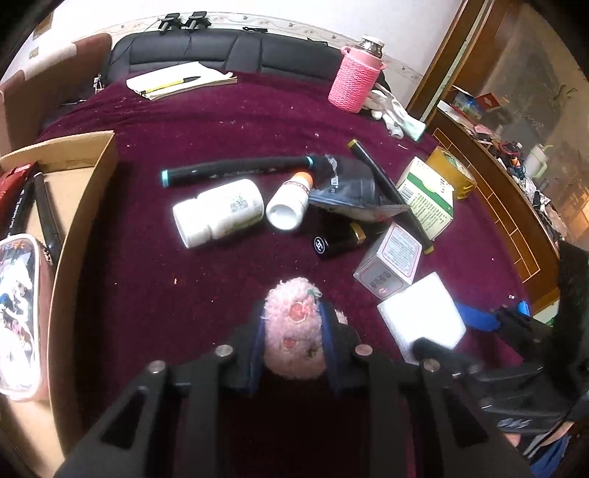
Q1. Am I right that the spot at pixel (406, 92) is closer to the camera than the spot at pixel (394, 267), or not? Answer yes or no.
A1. No.

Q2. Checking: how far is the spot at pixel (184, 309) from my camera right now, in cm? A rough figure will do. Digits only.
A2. 12

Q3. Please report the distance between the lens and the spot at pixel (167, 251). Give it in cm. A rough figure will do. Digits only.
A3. 14

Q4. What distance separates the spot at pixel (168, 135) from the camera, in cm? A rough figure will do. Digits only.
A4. 21

